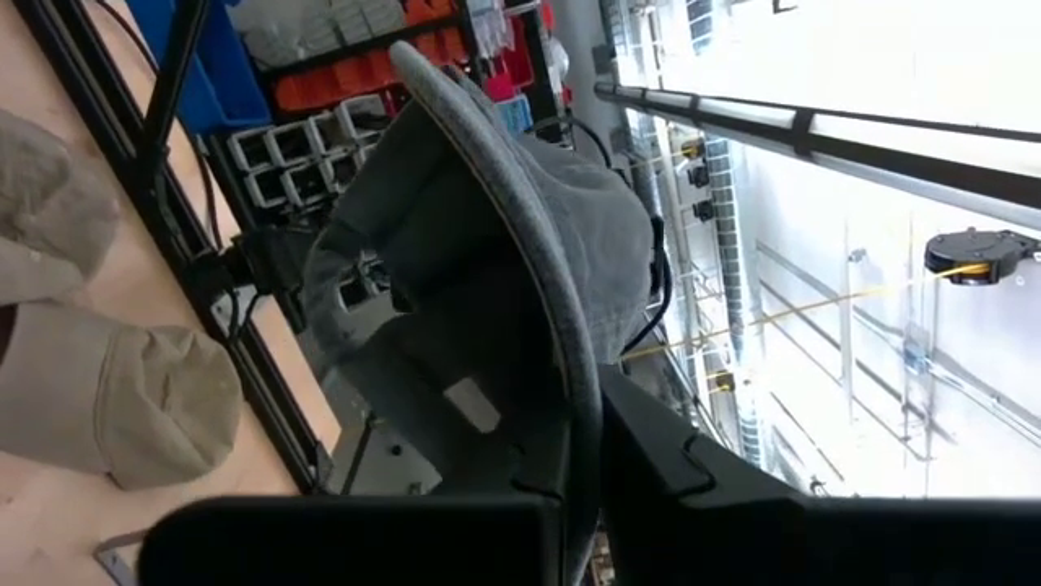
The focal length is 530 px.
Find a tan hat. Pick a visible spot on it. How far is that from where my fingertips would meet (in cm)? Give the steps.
Where the fingertips would meet: at (575, 385), depth ≈ 10.9 cm
Tan hat: at (121, 393), depth ≈ 48.7 cm
Forward = object depth - fingertip depth = 48.7 - 10.9 = 37.8 cm
Right of the fingertips ≈ -38.9 cm
Down from the fingertips ≈ 7.2 cm
Distance = √(forward² + right² + down²) = √(37.8² + (-38.9)² + 7.2²) = 54.7 cm
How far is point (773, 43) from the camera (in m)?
3.42
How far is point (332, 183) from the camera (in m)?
2.26
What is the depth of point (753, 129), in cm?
246.1
